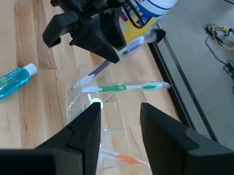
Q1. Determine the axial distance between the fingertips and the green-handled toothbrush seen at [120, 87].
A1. About 22.2cm.

